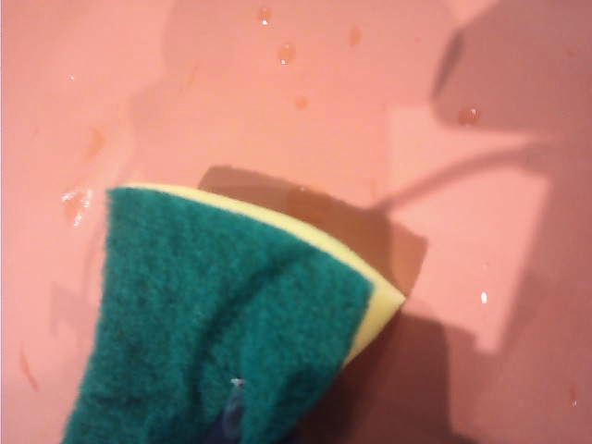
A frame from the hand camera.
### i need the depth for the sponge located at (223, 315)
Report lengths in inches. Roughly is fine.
4 in

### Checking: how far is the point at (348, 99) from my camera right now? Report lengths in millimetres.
108 mm

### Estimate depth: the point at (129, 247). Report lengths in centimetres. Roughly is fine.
11 cm

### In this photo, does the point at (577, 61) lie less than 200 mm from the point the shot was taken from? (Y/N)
Y

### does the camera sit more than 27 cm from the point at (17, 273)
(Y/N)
N

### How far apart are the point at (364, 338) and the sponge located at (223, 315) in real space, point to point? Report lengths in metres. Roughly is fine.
0.03 m

